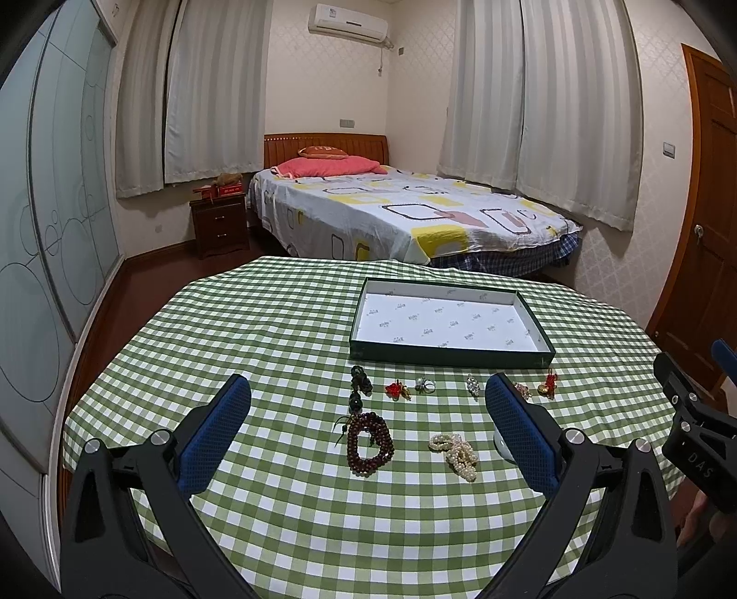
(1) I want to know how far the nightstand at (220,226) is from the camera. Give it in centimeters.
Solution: 199.4 centimeters
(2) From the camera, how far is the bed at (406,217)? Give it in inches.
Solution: 36.0 inches
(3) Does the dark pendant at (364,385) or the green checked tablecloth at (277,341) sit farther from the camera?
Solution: the green checked tablecloth
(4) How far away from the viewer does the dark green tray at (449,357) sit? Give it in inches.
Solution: 15.6 inches
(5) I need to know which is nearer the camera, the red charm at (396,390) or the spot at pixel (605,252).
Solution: the red charm at (396,390)
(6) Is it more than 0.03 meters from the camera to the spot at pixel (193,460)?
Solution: yes
